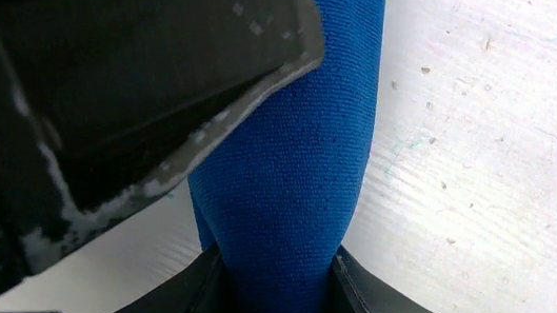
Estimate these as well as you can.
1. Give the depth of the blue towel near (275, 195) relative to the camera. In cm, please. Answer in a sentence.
Measured from the camera, the blue towel near (275, 195) is 10.9 cm away.
